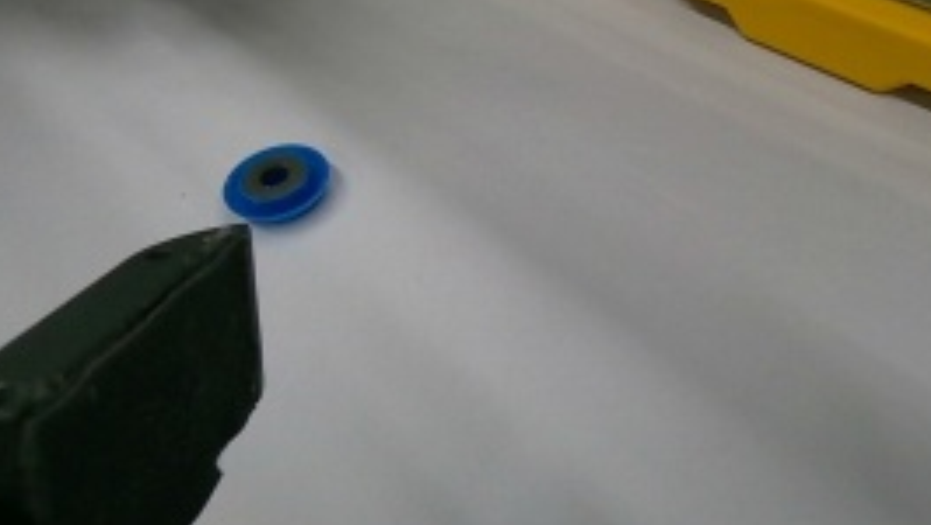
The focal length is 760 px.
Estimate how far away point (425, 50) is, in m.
0.265
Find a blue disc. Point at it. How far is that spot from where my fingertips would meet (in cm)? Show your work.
Where the fingertips would meet: pixel (608, 236), depth ≈ 11.2 cm
Blue disc: pixel (278, 180), depth ≈ 21.9 cm
Forward = object depth - fingertip depth = 21.9 - 11.2 = 10.7 cm
Right of the fingertips ≈ -8.7 cm
Down from the fingertips ≈ -1.0 cm
Straight-line distance = sqrt(forward^2 + right^2 + down^2) = sqrt(10.7^2 + (-8.7)^2 + (-1.0)^2) = 13.8 cm
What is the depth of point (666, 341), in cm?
17.8
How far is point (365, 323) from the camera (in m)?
0.186
